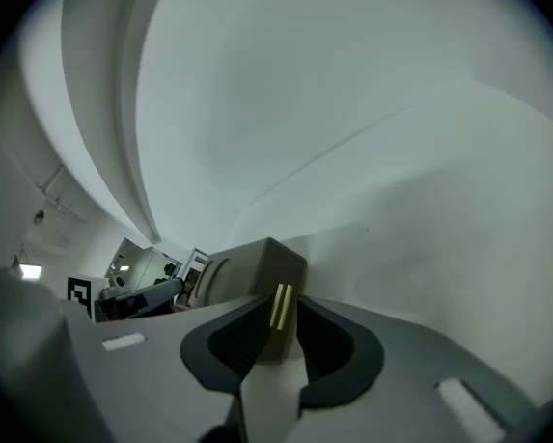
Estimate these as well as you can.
Question: Is the surface at (246, 219) at less than 1000 millimetres from the camera? Yes or no?
Answer: yes

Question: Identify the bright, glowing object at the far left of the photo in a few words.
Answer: A ceiling light

Question: Next, the distance between the brown box at (253, 263) and the surface at (360, 222). Report lengths in mm.
Answer: 125

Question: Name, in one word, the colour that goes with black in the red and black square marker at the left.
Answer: White

Question: Which is closer: the surface at (192, 157), the brown box at (253, 263)?
Answer: brown box at (253, 263)

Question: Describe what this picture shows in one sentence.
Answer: A wide-angle view past a gripper's dark fingers shows a boxy grey-brown object against a large pale surface, with part of a room visible at the left.

